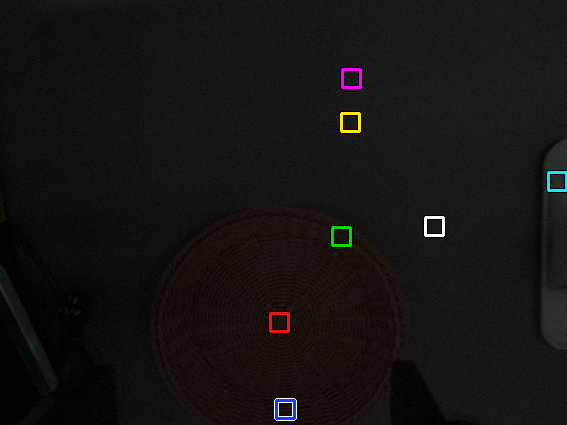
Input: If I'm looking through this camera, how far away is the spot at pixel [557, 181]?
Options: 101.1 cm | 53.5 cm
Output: 53.5 cm
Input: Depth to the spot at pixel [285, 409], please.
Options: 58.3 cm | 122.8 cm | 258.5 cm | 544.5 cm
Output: 58.3 cm
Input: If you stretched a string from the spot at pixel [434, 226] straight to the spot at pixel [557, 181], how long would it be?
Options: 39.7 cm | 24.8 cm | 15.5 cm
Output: 15.5 cm
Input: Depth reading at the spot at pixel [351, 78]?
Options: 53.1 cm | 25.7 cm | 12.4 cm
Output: 53.1 cm
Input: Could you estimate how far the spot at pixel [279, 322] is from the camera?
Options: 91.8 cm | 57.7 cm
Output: 57.7 cm
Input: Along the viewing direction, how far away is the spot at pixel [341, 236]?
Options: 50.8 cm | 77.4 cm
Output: 50.8 cm
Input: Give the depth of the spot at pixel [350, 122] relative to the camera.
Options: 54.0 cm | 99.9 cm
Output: 54.0 cm
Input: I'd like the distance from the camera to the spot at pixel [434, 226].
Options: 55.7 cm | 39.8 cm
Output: 55.7 cm
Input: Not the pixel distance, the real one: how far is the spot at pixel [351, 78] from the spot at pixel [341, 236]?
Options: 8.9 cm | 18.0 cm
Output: 18.0 cm
